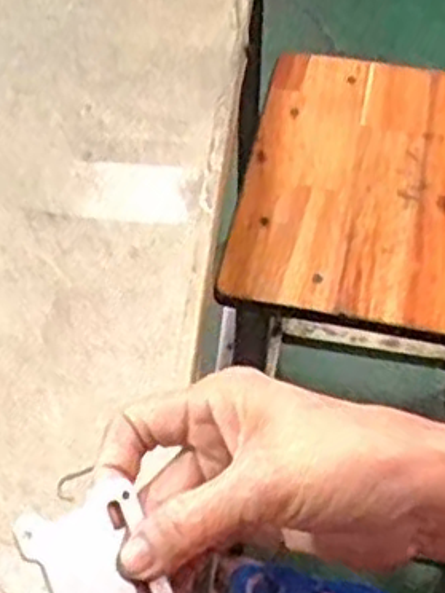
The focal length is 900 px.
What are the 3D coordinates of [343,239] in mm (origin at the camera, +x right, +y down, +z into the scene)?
(100, -47, 746)

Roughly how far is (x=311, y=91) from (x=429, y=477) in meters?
0.590

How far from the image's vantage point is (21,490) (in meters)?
0.461

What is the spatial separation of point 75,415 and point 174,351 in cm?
6.5

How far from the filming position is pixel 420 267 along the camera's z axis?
72.9 cm

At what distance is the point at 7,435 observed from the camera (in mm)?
478

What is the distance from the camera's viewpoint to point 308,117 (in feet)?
2.687

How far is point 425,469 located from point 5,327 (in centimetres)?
28.6

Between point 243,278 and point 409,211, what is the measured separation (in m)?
0.156

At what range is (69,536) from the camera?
0.302 metres

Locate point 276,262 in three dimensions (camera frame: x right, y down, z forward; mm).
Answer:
(44, -28, 730)

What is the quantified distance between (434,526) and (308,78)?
602 millimetres

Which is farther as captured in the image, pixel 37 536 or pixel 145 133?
pixel 145 133

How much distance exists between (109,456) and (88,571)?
41mm

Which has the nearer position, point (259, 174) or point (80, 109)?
point (80, 109)

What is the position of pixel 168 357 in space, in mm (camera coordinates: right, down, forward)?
(-30, 34, 503)

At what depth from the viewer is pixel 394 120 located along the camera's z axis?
2.672ft

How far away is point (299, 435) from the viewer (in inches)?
12.00

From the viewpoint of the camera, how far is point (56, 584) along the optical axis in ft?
0.971

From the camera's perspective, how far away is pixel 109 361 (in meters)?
0.500

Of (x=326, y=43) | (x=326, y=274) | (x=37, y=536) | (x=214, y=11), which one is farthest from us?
(x=326, y=43)

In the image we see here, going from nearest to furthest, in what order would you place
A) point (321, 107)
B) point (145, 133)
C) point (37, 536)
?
point (37, 536) → point (145, 133) → point (321, 107)

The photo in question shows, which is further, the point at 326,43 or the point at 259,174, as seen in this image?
the point at 326,43
